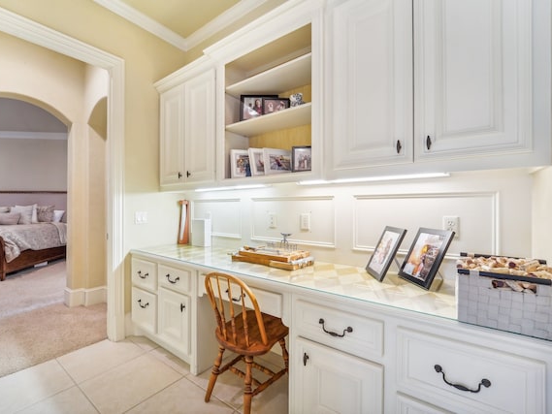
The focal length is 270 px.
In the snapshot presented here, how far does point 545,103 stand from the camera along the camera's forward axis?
39.6 inches

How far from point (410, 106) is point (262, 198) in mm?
1221

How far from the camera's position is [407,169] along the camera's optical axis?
1270 millimetres

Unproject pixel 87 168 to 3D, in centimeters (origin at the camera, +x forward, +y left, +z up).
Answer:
(313, 229, 47)

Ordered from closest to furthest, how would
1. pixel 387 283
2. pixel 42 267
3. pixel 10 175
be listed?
pixel 387 283
pixel 42 267
pixel 10 175

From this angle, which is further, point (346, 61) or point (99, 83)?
point (99, 83)

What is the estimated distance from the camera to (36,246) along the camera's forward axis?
15.7 feet

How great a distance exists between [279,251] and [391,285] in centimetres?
70

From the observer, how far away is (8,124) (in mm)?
6078

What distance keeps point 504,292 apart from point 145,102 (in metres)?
2.84

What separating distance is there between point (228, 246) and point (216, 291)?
0.70m

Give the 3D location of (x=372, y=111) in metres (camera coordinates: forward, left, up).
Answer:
(1.35, -0.48, 0.48)

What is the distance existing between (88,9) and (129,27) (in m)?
0.32

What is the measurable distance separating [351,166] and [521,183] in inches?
29.9

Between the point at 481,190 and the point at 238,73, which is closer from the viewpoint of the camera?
the point at 481,190

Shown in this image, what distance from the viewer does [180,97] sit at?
2.31m

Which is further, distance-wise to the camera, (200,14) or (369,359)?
(200,14)

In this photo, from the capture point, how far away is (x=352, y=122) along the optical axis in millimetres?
1409

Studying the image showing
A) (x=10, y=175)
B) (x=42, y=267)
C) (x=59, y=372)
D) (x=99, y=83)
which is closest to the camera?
(x=59, y=372)

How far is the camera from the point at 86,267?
3101 millimetres

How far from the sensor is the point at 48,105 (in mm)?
2890

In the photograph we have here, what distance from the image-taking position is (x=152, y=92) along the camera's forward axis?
2532mm

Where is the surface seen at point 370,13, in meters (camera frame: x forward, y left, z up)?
(1.35, -0.47, 0.97)
